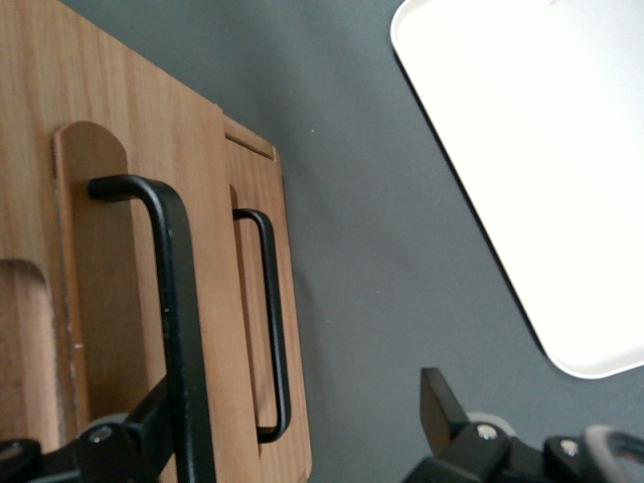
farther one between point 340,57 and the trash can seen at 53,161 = not visible
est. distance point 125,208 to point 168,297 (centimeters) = 5.8
